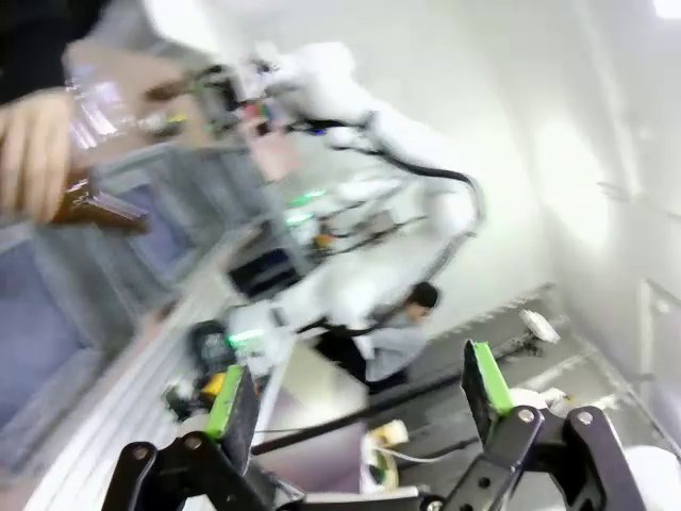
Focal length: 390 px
the spot at (664, 196) depth = 1.6 meters
estimated depth of the spot at (543, 365) = 3.3 meters
the spot at (510, 42) to the spot at (312, 213) dist = 2.2 meters
estimated depth of the spot at (312, 213) = 2.2 meters
the spot at (638, 112) distance to camera = 1.6 meters
d(the spot at (646, 264), the spot at (638, 112)) = 1.1 meters
deeper object, the spot at (510, 42) vs the spot at (646, 264) = the spot at (510, 42)
lens-to-spot at (513, 298) distance = 4.2 meters
